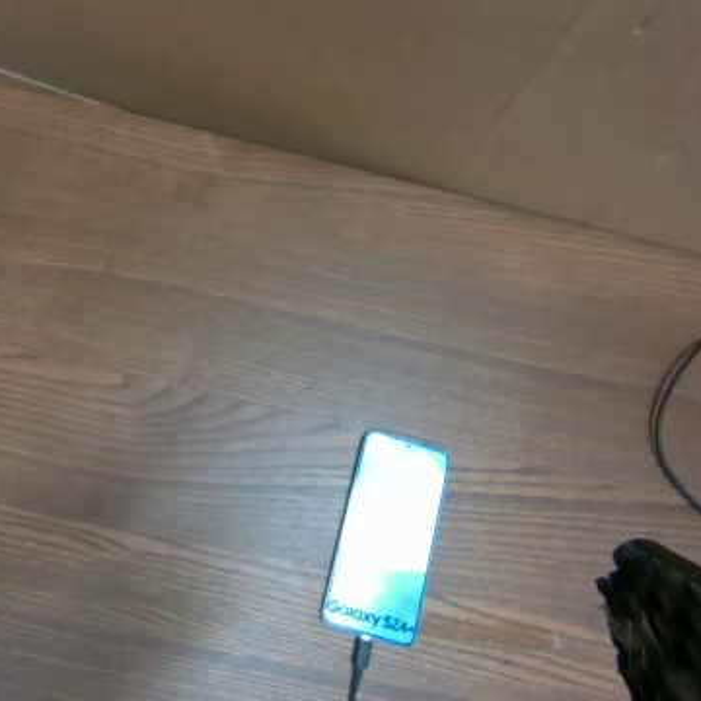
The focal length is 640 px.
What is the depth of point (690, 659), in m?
0.07
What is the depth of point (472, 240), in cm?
61.5
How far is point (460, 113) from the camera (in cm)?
53.4
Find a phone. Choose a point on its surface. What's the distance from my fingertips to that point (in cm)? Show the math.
Where the fingertips would meet: pixel (266, 576), depth ≈ 9.5 cm
Phone: pixel (380, 563), depth ≈ 50.3 cm
Ahead = object depth - fingertip depth = 50.3 - 9.5 = 40.8 cm
Right of the fingertips ≈ 8.7 cm
Down from the fingertips ≈ 13.5 cm
Straight-line distance = √(ahead² + right² + down²) = √(40.8² + 8.7² + 13.5²) = 43.8 cm
